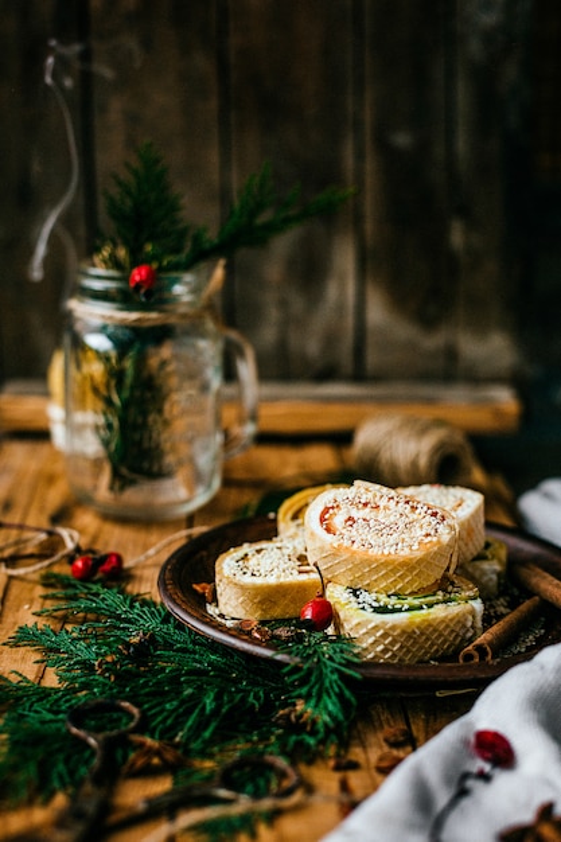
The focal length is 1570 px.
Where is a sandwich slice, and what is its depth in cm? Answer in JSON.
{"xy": [408, 620], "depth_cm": 62.9}
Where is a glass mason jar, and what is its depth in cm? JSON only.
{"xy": [150, 394], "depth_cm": 79.6}
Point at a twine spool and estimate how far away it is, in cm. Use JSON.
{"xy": [412, 451], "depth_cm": 87.6}
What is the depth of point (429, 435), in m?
0.885
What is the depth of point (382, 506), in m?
0.680
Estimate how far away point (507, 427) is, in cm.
101.1
